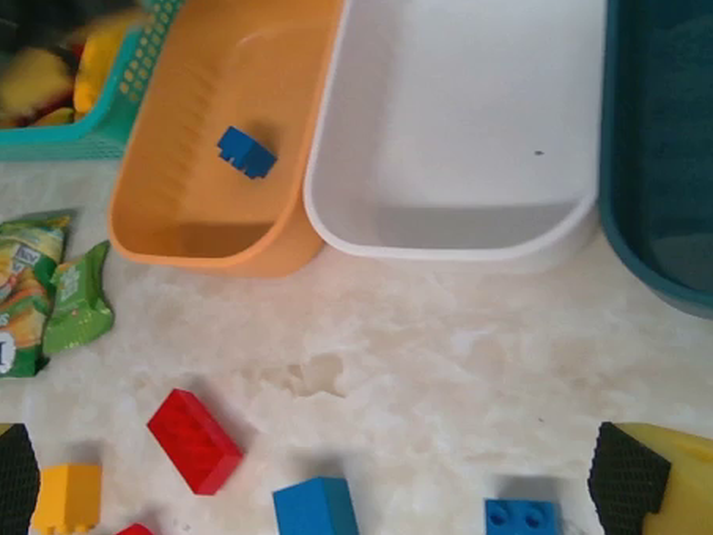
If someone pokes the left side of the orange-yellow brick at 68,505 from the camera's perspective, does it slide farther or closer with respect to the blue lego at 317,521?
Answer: closer
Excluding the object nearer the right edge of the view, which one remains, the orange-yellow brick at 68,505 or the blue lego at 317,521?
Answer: the orange-yellow brick
